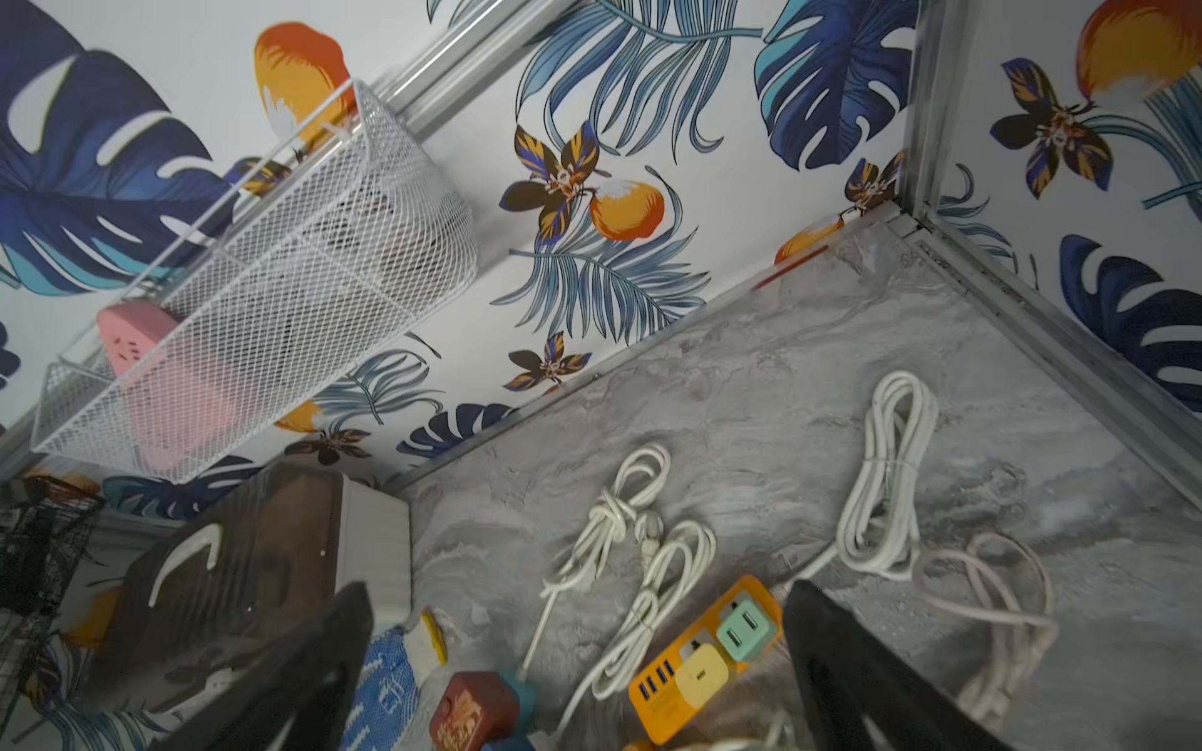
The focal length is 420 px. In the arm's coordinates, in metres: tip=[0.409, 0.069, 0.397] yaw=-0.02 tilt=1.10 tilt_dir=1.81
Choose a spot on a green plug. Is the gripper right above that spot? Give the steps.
Green plug: at (745, 629)
Spot straight below the gripper: (768, 649)
Error right in the image ~ -0.014 m
Error up in the image ~ 0.013 m
Image right, in the arm's axes = (cos(yaw), sin(yaw)) = (cos(-0.02), sin(-0.02)) = (1.000, -0.020)
Image up, in the arm's axes = (-sin(yaw), cos(yaw)) = (0.020, 1.000)
Move = error right * image right + error up * image up = -0.014 * (1.000, -0.020) + 0.013 * (0.020, 1.000) = (-0.014, 0.013) m
Target = tip + move = (0.409, 0.069) + (-0.014, 0.013) = (0.395, 0.082) m
Length of the move = sqrt((-0.014)**2 + 0.013**2) = 0.019 m
Lined up (within 0.02 m)? 0.019 < 0.02, so yes
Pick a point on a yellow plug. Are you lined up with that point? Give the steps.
Yellow plug: at (701, 675)
Spot straight below the gripper: (768, 649)
Error right in the image ~ -0.058 m
Error up in the image ~ -0.018 m
Image right, in the arm's axes = (cos(yaw), sin(yaw)) = (cos(-0.02), sin(-0.02)) = (1.000, -0.020)
Image up, in the arm's axes = (-sin(yaw), cos(yaw)) = (0.020, 1.000)
Move = error right * image right + error up * image up = -0.058 * (1.000, -0.020) + (-0.018) * (0.020, 1.000) = (-0.058, -0.017) m
Target = tip + move = (0.409, 0.069) + (-0.058, -0.017) = (0.351, 0.052) m
Length of the move = sqrt((-0.058)**2 + (-0.017)**2) = 0.060 m
Lined up (within 0.02 m)? 0.060 >= 0.02, so no
